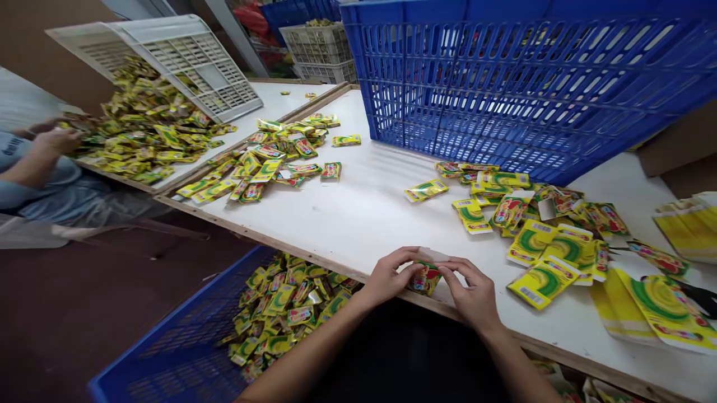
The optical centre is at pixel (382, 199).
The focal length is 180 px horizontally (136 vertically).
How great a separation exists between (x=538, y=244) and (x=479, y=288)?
0.716 ft

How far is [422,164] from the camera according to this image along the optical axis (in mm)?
592

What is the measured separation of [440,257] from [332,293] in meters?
0.478

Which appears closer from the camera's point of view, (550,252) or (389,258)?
(389,258)

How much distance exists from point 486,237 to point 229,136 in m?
1.151

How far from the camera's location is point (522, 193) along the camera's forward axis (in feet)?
1.302

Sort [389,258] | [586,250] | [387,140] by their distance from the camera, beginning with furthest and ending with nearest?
[387,140], [586,250], [389,258]

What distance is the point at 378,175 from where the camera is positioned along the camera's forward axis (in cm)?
57.8

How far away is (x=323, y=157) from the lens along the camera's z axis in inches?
25.77

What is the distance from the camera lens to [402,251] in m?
0.317

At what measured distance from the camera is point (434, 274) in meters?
0.311

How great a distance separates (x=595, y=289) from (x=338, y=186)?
0.636 m

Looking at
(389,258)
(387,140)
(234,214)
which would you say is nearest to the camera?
(389,258)

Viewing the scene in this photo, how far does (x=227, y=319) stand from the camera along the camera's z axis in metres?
0.779

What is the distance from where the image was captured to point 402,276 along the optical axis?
29.6cm

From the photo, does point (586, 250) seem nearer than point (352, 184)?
Yes

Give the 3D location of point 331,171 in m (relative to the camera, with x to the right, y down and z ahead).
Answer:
(-0.164, -0.120, 0.572)

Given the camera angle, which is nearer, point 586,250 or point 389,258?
point 389,258

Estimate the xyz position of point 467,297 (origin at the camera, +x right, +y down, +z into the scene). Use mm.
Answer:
(123, 189, 259)

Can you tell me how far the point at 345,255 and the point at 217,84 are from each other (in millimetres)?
1092

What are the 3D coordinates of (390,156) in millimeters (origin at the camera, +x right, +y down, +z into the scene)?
(26, -200, 622)

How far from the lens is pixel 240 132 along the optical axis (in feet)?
2.868

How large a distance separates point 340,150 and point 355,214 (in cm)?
35.4
